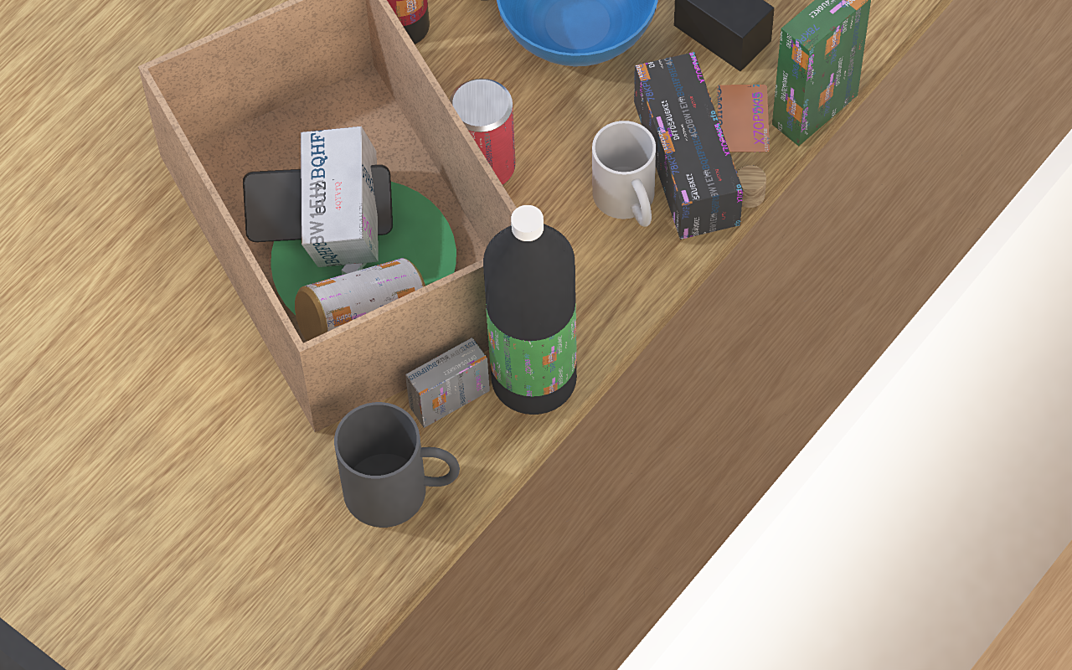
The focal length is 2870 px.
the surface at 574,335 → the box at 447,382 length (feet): 0.4
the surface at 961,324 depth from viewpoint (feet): 8.3
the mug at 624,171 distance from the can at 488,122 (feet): 0.6
